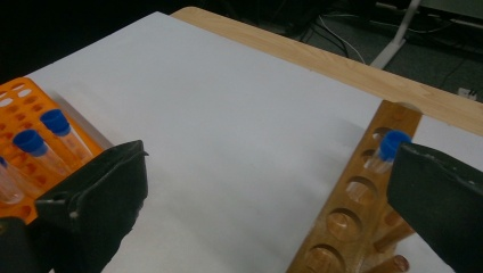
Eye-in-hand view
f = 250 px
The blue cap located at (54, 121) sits 19.8 centimetres from the camera.
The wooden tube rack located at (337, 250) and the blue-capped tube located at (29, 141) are 23.4 centimetres apart.
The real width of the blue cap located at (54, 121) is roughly 1.4 centimetres.
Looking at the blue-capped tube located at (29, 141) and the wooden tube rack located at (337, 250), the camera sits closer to the wooden tube rack.
